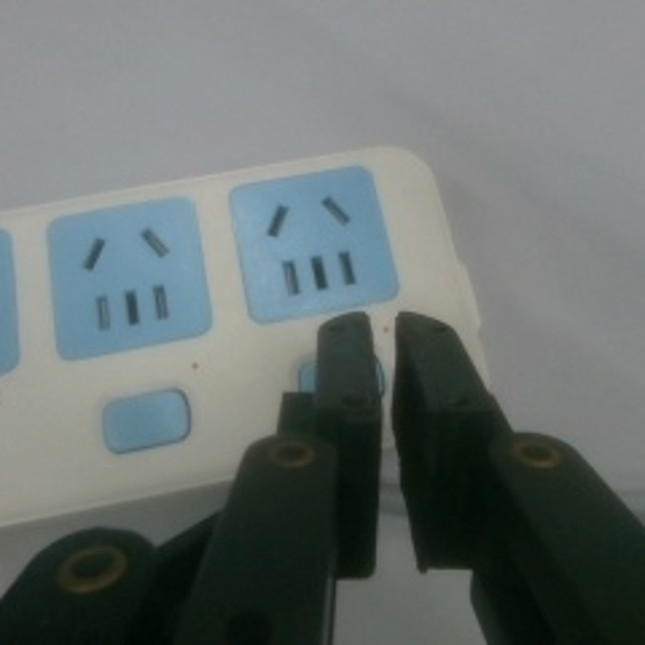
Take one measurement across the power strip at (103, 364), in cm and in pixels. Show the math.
Real span ≈ 6.8 cm
Edges: (71, 203), (130, 498)
Span in pixels = √((130 − 71)² + (498 − 203)²) = 301 px
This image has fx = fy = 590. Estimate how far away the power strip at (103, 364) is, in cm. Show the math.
Distance from the camera = focal length × real span / span in pixels = 590 × 6.8 / 301 = 13.3 cm
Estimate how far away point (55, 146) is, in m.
0.172
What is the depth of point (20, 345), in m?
0.126
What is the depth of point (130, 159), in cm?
17.1
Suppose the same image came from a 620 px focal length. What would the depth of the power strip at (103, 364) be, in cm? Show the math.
Distance from the camera = focal length × real span / span in pixels = 620 × 6.8 / 301 = 14.0 cm
